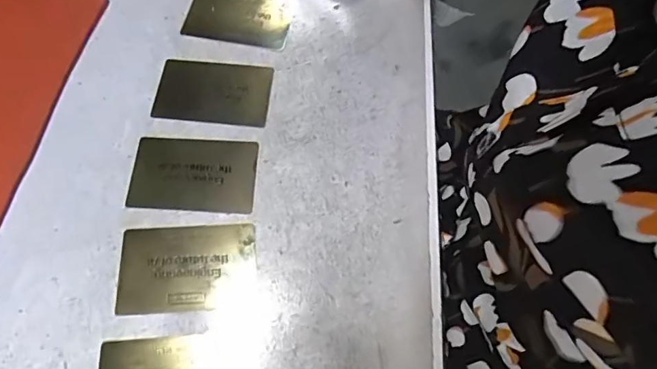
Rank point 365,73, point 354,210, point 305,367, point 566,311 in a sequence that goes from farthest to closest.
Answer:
point 365,73
point 354,210
point 305,367
point 566,311

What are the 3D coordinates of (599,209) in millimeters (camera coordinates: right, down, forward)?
(90, 8, 174)

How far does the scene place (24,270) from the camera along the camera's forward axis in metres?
0.289

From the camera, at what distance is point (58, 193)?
0.308m

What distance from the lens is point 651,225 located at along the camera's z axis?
0.160 meters

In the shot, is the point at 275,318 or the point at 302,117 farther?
the point at 302,117

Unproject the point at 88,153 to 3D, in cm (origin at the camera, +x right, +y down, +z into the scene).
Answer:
(-16.9, -2.1, 32.2)

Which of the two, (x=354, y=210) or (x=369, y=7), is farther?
(x=369, y=7)

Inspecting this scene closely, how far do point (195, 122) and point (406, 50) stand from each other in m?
0.167

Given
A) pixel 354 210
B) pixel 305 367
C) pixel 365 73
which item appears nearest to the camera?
pixel 305 367

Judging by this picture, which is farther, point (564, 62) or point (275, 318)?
point (275, 318)

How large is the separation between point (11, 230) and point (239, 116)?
16.8 centimetres

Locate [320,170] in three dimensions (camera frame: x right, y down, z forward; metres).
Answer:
(-0.007, -0.010, 0.327)

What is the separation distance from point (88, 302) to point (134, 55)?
188mm

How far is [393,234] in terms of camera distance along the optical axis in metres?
0.313

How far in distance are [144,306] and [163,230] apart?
48 mm

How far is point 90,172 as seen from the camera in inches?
12.46

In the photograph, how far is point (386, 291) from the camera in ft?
0.981

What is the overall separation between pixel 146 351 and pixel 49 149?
0.158 metres

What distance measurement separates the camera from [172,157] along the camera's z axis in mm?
326

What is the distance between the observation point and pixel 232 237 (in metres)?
0.305

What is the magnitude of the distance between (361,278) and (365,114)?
0.116m

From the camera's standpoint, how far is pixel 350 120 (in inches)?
13.52
